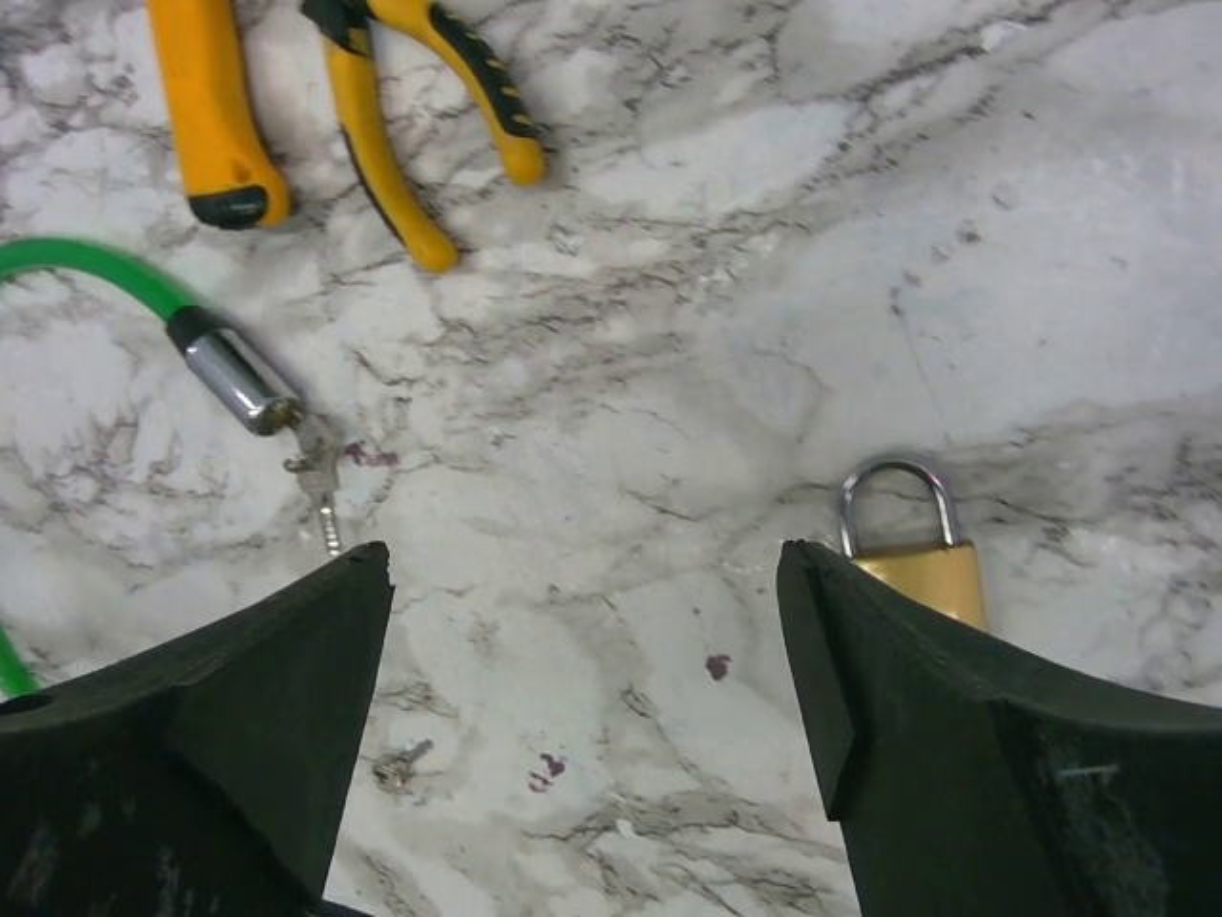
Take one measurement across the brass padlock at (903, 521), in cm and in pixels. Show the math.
Real size ≈ 4.0 cm
Opposite edges: (845, 485), (978, 568)
Apparent size = √((978 − 845)² + (568 − 485)²) = 157 px
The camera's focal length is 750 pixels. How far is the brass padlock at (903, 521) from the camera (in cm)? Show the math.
Distance from the camera = focal length × real size ÷ apparent size = 750 × 4.0 ÷ 157 = 19.1 cm
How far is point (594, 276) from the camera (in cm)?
22.7
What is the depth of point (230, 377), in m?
0.27
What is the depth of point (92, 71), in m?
0.29
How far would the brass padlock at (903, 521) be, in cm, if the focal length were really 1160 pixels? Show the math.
Distance from the camera = focal length × real size ÷ apparent size = 1160 × 4.0 ÷ 157 = 29.6 cm
